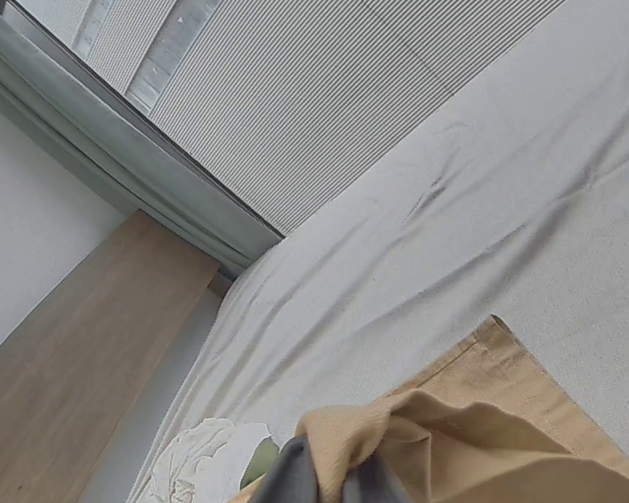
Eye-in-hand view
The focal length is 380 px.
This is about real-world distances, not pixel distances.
point-to-point distance the spot at (176, 502)–the spot at (8, 208): 114.2 cm.
camera range to the spot at (176, 502): 49.2 cm.
nearest to cam (the spot at (465, 77)|the spot at (552, 274)): The spot at (552, 274).
the spot at (608, 202) range from camera: 29.1 cm.
distance from the spot at (608, 202) to the spot at (465, 77): 85.6 cm.
depth of the spot at (220, 309): 132.6 cm.
